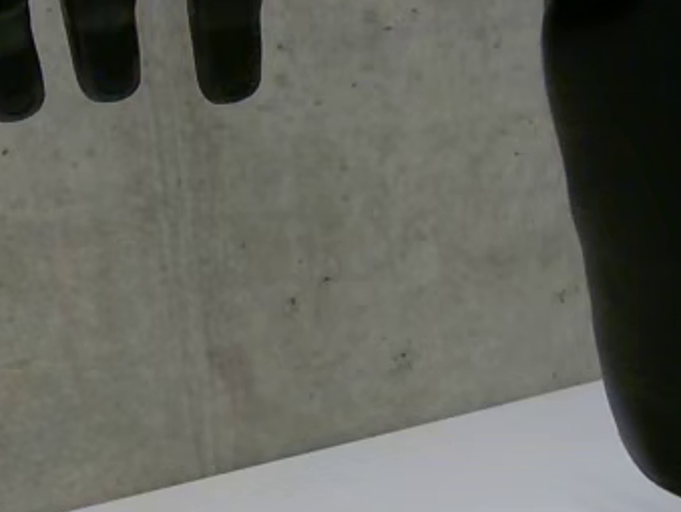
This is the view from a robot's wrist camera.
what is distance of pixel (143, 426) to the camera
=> 27 inches
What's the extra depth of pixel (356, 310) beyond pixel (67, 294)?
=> 5 inches
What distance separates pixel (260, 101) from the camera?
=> 28 inches
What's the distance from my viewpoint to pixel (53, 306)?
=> 26 inches
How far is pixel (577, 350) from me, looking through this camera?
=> 36 inches
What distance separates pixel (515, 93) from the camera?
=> 33 inches
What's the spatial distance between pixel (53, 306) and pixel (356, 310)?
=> 11 inches
